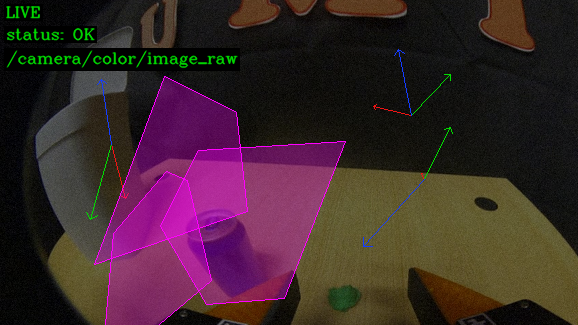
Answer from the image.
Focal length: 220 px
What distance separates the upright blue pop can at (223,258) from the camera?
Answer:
The camera is 16.2 centimetres from the upright blue pop can at (223,258).
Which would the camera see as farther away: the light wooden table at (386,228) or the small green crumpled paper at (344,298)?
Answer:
I think the light wooden table.
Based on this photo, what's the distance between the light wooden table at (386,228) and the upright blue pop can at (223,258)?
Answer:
approx 23.3 centimetres
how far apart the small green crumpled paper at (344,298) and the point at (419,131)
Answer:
Around 36.7 centimetres.
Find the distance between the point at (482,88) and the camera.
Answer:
That's 26.7 centimetres.
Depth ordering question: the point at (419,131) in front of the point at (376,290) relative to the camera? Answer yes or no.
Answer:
No.
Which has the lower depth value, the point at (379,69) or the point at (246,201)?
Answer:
Pretty sure it's the point at (379,69).
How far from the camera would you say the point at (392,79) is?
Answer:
It's 33.5 centimetres away.
